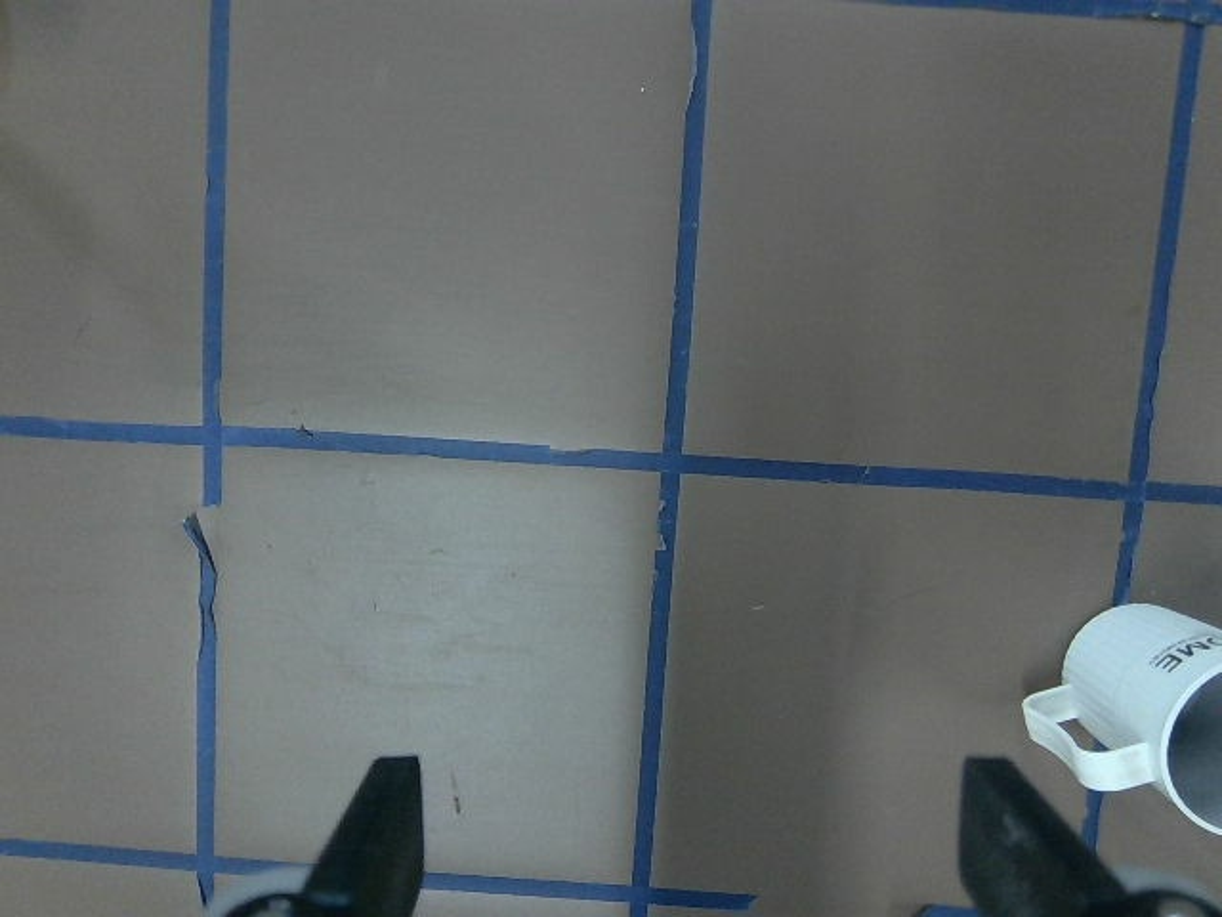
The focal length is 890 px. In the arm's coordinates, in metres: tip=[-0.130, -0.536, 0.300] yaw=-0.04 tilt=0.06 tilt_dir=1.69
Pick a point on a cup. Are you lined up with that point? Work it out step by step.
Cup: pixel (1165, 709)
Spot straight below the gripper: (650, 539)
Gap right in the image ≈ 0.216 m
Gap up in the image ≈ -0.063 m
Image right, in the arm's axes = (cos(yaw), sin(yaw)) = (cos(-0.04), sin(-0.04)) = (0.999, -0.040)
Image up, in the arm's axes = (-sin(yaw), cos(yaw)) = (0.040, 0.999)
Move = gap right * image right + gap up * image up = 0.216 * (0.999, -0.040) + (-0.063) * (0.040, 0.999) = (0.213, -0.072) m
Target = tip + move = (-0.130, -0.536) + (0.213, -0.072) = (0.083, -0.608) m
Distance to move = sqrt(0.213^2 + (-0.072)^2) = 0.225 m
Lined up (within 0.02 m)? 0.225 >= 0.02, so no
